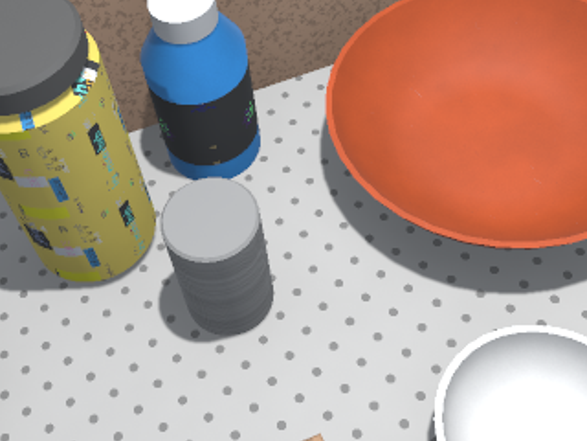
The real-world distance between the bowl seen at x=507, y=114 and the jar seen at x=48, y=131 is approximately 24cm.
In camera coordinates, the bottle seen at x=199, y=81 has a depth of 38cm.
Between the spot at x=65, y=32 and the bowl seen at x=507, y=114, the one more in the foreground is the spot at x=65, y=32.
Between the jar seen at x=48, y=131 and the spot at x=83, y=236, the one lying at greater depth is the spot at x=83, y=236.
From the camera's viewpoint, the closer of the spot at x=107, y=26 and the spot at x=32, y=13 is the spot at x=32, y=13.
